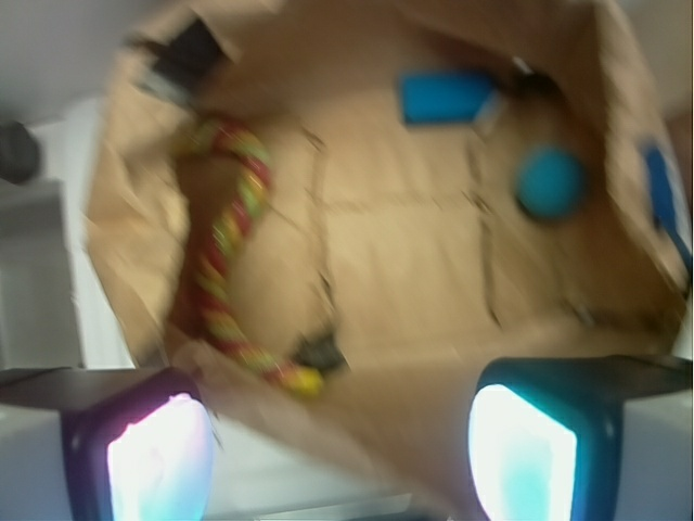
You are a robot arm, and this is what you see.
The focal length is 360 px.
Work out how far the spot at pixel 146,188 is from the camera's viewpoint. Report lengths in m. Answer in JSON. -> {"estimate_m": 0.140}
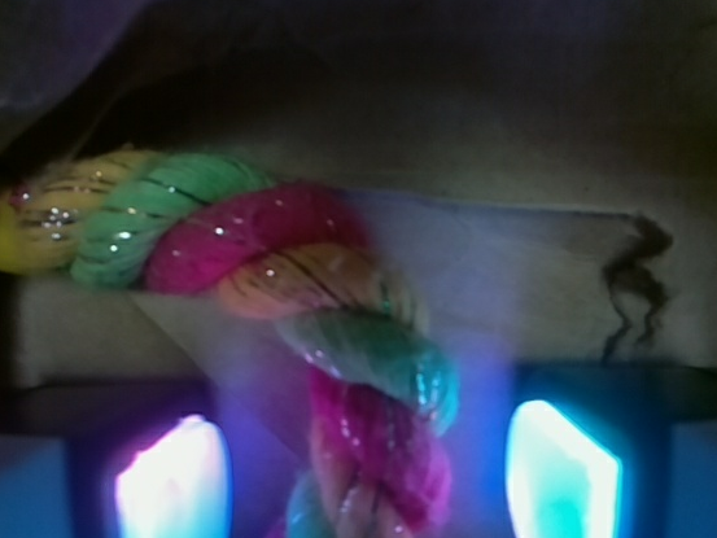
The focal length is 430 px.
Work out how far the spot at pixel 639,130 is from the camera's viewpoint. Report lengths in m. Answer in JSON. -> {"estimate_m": 0.074}
